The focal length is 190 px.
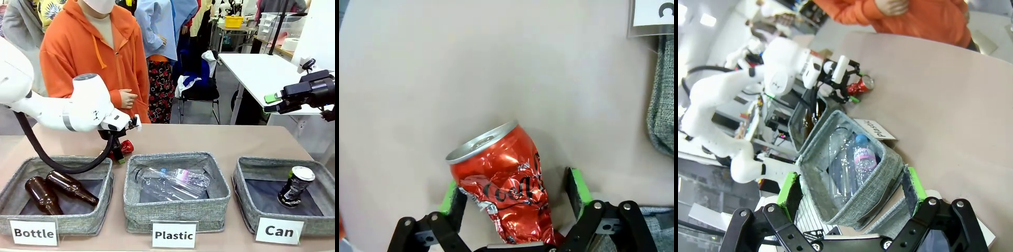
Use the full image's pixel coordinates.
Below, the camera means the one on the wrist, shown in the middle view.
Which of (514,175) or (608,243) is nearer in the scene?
(514,175)

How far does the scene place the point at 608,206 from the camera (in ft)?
0.31

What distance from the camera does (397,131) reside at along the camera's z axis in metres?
0.15

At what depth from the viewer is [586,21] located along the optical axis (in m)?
0.12

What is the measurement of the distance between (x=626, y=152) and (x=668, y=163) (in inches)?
2.39

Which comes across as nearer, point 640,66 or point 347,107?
point 640,66

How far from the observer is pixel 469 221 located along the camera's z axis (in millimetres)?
164

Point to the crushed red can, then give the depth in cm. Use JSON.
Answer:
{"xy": [506, 194], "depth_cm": 11.0}

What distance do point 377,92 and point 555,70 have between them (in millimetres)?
159

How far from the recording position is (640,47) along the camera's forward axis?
4.76 inches

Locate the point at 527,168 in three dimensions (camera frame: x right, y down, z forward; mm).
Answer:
(12, 22, 107)

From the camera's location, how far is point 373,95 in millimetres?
148

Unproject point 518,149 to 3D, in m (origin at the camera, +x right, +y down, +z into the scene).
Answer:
(0.007, 0.011, 0.104)

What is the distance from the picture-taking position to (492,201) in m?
0.11

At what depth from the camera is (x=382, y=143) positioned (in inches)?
6.15

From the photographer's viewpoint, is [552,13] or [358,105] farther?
[358,105]

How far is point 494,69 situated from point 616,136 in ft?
0.36

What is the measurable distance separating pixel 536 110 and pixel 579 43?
0.06 meters
